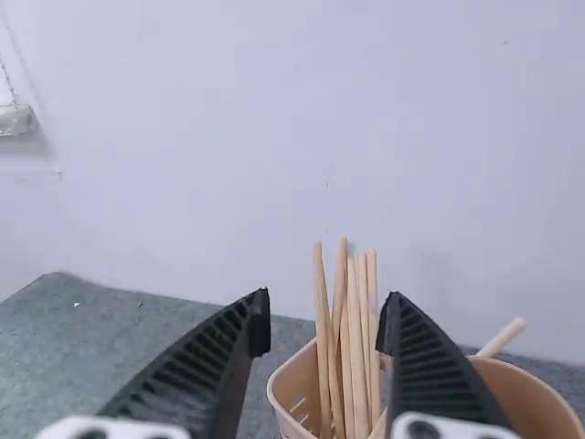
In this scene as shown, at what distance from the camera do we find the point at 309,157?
1.372 ft

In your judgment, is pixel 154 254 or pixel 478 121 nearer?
pixel 478 121

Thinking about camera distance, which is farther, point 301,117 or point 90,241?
point 90,241

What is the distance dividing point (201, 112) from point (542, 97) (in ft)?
1.026

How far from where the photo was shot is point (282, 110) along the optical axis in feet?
1.322

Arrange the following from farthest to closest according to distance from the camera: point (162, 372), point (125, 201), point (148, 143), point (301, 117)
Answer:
point (125, 201) > point (148, 143) > point (301, 117) > point (162, 372)

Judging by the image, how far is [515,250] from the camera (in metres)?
0.394

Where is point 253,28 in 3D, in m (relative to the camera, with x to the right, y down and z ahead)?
(-0.043, -0.173, 0.373)

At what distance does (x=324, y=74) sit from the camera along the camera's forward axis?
373mm

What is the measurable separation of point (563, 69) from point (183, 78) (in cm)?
33.6

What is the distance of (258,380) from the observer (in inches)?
17.00

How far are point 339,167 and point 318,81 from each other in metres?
0.085

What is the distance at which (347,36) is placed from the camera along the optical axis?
351 mm

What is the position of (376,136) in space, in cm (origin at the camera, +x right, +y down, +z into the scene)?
(7.0, -7.8, 38.6)

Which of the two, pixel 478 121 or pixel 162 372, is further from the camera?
pixel 478 121

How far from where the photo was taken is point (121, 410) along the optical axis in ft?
0.253

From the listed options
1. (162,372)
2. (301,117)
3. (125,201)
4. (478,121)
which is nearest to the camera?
(162,372)

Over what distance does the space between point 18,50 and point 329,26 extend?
1.193 ft

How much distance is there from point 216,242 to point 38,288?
0.300 metres

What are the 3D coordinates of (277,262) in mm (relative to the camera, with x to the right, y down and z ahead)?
(-29, 51, 498)

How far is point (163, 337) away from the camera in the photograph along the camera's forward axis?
0.490 m

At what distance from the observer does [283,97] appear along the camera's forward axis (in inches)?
15.59

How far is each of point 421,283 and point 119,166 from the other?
1.249 feet
